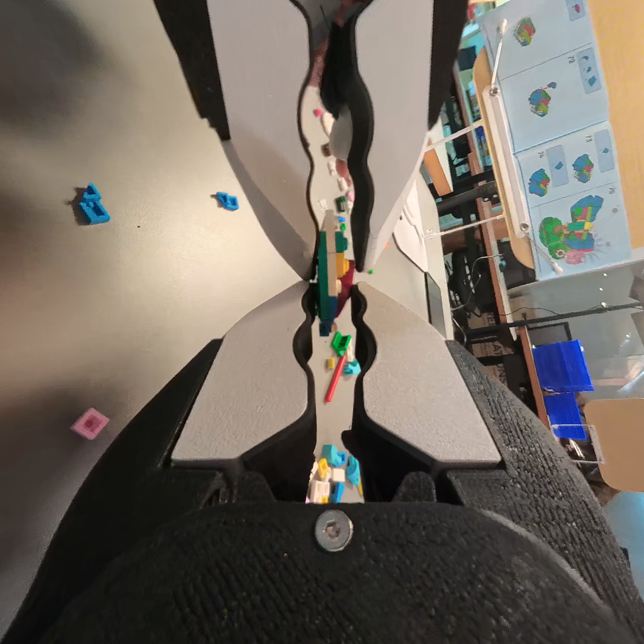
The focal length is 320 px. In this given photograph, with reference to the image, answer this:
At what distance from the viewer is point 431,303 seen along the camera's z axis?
57.4 centimetres

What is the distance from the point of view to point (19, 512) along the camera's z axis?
0.354ft

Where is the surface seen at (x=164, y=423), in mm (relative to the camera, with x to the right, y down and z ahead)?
(-34, 22, 74)

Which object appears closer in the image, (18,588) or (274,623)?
(274,623)

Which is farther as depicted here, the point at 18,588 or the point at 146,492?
the point at 18,588

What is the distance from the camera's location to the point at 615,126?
1.335 ft

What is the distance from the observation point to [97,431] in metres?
0.12

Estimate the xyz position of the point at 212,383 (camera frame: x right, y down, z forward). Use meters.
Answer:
(-0.027, 0.015, 0.083)

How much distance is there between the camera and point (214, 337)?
0.18 metres

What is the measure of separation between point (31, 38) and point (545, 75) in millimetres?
551

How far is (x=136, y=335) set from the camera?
14.5cm

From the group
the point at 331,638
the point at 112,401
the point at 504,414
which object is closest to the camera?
the point at 331,638

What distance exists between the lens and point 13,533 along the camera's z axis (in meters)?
0.11

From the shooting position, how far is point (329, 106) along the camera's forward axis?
0.433 ft

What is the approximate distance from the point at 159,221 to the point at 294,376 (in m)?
0.13

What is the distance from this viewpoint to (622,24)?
0.38m

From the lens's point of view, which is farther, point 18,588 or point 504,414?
point 18,588

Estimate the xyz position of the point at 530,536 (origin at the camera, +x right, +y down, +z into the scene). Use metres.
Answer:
(0.034, 0.035, 0.053)

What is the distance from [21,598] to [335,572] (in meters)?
0.12

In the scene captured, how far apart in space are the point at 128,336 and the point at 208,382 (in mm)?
80

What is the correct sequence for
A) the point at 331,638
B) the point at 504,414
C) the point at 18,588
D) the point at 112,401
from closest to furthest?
the point at 331,638 → the point at 504,414 → the point at 18,588 → the point at 112,401

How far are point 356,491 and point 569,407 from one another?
5.446 ft

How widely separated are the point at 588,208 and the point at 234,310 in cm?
52.2
